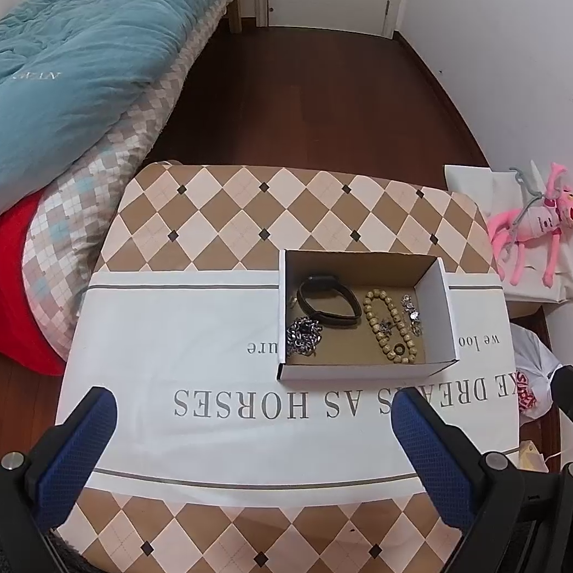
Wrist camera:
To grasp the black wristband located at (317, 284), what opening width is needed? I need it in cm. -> About 7.6cm, judging by the image.
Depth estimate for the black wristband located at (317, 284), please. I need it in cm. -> 37.1cm, roughly.
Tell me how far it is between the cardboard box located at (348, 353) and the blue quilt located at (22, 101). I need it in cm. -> That's roughly 58.0cm.
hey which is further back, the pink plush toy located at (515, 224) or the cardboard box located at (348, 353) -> The pink plush toy sits farther back.
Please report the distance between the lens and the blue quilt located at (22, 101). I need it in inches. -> 14.3in from the camera.
